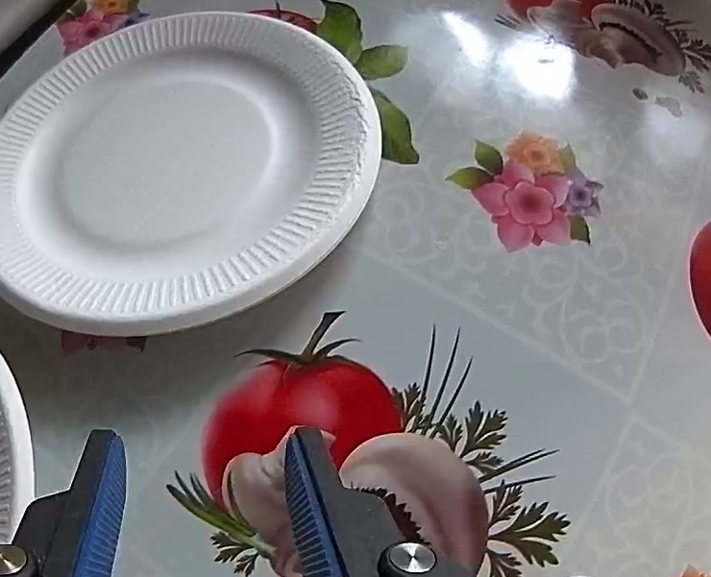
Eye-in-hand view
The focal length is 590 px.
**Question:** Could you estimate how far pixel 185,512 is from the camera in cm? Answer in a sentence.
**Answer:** Pixel 185,512 is at a depth of 18 cm.

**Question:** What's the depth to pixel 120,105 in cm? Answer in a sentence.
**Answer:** Judging by eye, pixel 120,105 is 25 cm from the camera.

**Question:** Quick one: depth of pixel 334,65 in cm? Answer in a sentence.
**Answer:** Pixel 334,65 appears at a camera distance of 24 cm.

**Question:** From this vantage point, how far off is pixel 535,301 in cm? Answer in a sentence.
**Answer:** From the viewpoint of this photo, pixel 535,301 is 20 cm away.

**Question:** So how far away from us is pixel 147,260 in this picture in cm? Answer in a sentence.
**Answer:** The camera sees pixel 147,260 at a depth of 21 cm.

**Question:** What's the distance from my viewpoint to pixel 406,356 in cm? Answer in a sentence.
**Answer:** The distance between the camera and pixel 406,356 comes out to 20 cm.

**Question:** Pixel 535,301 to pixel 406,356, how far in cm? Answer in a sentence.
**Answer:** Measured in 3D, the distance from pixel 535,301 to pixel 406,356 is 5 cm.

